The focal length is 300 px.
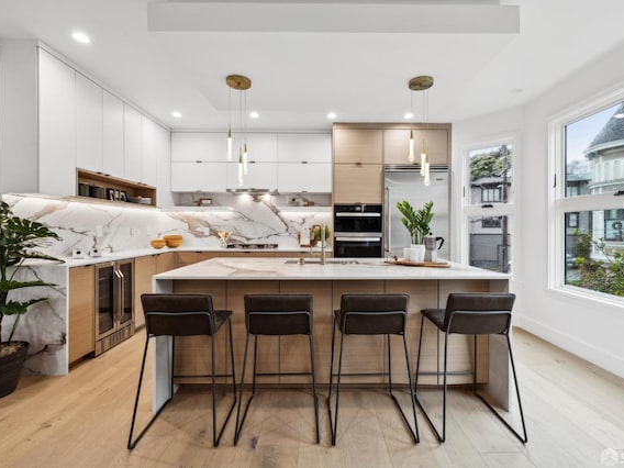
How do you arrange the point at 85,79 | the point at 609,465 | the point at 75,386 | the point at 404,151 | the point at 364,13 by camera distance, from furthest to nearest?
the point at 404,151 > the point at 85,79 > the point at 75,386 > the point at 364,13 > the point at 609,465

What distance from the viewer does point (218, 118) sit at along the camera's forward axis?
431cm

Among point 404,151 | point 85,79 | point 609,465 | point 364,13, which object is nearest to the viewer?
point 609,465

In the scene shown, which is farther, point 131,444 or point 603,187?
point 603,187

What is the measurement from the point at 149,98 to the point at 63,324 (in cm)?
263

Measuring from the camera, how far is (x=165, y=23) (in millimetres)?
2061

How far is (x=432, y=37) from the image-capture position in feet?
6.75

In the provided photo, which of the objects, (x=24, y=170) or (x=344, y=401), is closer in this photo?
(x=344, y=401)

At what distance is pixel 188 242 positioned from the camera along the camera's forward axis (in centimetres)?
515

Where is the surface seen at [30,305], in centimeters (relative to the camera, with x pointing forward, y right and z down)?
(255, -228, 58)

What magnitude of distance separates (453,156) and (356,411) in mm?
3718

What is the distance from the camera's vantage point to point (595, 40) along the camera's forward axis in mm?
2385

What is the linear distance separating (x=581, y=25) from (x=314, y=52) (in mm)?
2049

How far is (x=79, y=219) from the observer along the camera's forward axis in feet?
11.5

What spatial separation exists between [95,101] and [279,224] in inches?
111

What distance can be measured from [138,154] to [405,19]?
3.55 m

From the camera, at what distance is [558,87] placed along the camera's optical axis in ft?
10.3

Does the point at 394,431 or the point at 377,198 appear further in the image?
the point at 377,198

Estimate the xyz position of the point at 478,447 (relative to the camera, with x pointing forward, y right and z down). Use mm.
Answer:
(1690, 955, 1221)

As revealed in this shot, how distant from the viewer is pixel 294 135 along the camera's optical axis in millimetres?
4728

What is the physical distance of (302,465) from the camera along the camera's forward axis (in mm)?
1593

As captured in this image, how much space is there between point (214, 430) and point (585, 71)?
432cm

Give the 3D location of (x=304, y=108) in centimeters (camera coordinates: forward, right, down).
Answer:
(334, -7, -139)
